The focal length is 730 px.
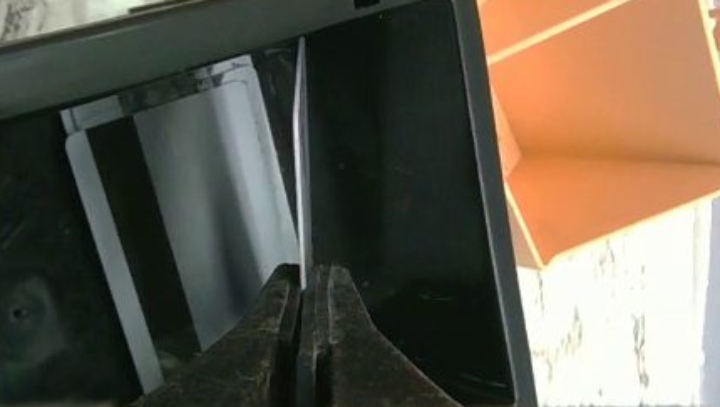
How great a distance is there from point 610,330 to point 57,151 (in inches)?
12.36

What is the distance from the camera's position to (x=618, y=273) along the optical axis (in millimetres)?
393

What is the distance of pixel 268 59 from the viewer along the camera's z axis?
20.0 centimetres

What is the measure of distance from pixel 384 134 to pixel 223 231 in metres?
0.06

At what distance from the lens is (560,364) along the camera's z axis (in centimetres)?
35.5

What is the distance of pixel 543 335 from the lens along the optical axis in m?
0.34

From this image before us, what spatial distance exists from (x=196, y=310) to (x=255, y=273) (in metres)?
0.02

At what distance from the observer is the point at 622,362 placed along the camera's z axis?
0.41 metres

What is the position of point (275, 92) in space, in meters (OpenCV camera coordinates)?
(-0.024, -0.031, 0.204)

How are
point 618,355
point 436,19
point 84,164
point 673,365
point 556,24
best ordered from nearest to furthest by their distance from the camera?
point 436,19 → point 84,164 → point 556,24 → point 618,355 → point 673,365

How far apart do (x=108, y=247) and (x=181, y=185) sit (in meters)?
0.03

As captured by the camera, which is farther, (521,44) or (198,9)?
(521,44)

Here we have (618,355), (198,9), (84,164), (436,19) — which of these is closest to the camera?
(198,9)

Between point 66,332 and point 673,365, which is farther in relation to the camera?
point 673,365

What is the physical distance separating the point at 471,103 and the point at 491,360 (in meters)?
0.06

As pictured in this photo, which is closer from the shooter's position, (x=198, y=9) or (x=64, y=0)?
(x=198, y=9)

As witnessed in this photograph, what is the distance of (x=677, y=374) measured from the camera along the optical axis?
1.523 ft

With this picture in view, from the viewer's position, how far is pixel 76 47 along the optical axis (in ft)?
0.31

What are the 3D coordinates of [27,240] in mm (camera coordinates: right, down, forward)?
(-77, 9, 167)

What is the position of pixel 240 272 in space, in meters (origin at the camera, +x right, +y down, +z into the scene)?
(-0.034, 0.019, 0.204)

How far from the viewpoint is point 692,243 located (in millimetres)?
467

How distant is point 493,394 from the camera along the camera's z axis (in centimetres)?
18.3

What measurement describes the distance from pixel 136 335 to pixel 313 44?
8.7 cm
